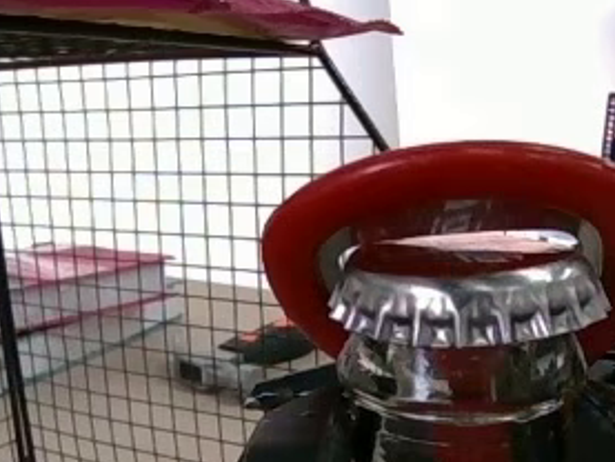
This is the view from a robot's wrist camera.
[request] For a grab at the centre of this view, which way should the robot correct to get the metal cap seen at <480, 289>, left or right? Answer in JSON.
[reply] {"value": "right"}
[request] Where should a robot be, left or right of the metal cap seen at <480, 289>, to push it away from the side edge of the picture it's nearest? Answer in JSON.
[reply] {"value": "right"}
